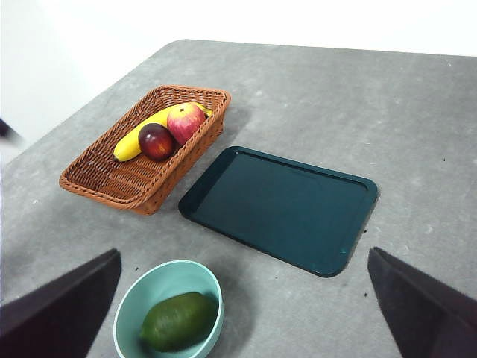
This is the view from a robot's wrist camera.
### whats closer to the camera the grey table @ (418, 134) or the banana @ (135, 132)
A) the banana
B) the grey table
B

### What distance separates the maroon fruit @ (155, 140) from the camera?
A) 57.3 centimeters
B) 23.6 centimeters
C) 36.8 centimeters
A

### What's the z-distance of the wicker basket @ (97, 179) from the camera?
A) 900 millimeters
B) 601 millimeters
B

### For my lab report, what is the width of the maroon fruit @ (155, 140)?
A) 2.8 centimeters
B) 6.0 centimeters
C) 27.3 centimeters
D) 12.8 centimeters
B

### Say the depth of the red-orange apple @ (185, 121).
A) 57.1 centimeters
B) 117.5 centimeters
A

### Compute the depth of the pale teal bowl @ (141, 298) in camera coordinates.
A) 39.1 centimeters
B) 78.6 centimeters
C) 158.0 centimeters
A

